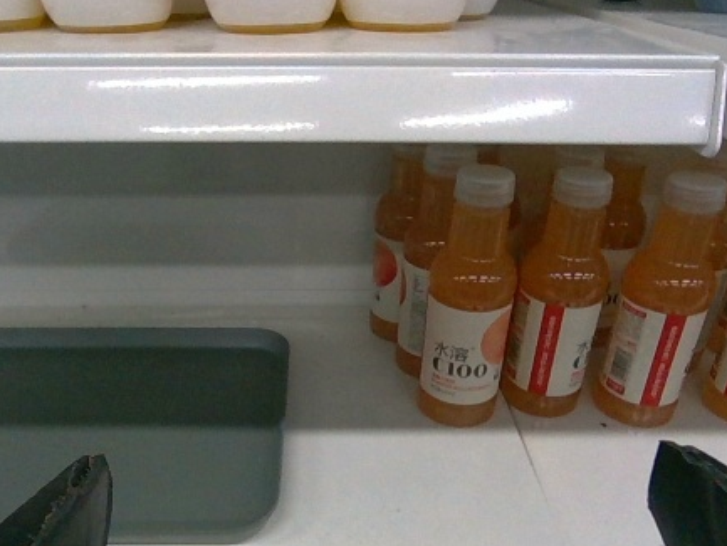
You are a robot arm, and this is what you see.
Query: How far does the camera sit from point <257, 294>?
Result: 67.6 cm
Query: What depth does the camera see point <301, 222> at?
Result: 65.0 cm
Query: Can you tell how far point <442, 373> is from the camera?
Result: 51.0 cm
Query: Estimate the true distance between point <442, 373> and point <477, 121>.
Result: 27.2 cm
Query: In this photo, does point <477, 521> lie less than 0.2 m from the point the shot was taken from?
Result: No
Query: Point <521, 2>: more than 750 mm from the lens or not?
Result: No
